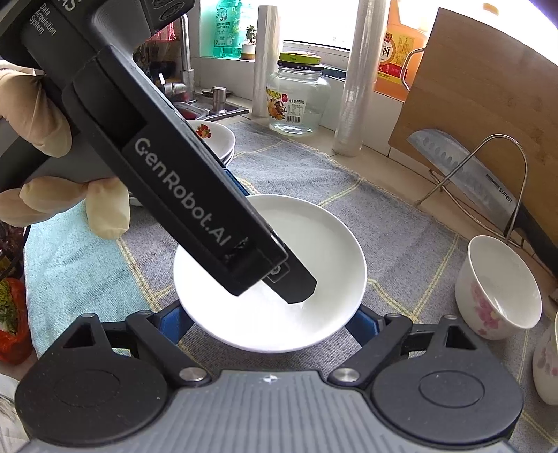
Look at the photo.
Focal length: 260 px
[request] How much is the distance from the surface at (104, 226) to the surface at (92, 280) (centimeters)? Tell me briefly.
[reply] roughly 12.9 centimeters
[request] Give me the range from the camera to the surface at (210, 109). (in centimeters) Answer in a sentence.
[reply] The surface at (210, 109) sits about 54.8 centimeters away.
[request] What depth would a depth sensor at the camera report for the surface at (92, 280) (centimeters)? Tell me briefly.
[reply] Roughly 19.4 centimeters from the viewpoint.
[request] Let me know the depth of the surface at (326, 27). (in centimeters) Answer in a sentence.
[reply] It's 49.3 centimeters away.
